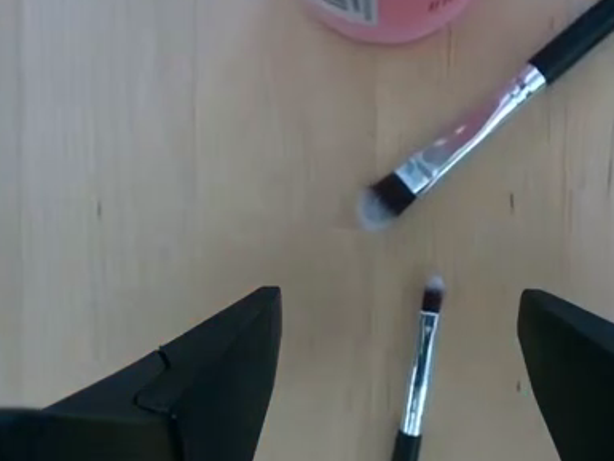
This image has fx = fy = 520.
What's the z-distance of the thin paintbrush at (413, 393) from the camera in centimeters? A rough figure will do.
12cm.
depth from camera for the spot at pixel (94, 107)
Give it in centimeters. A rough figure will do.
13cm.
Estimate the distance from the camera to the spot at pixel (204, 104). Give it in centimeters. A rough figure will do.
13cm.
Say the depth of the spot at pixel (257, 145). Give it in centimeters. A rough figure will do.
13cm.
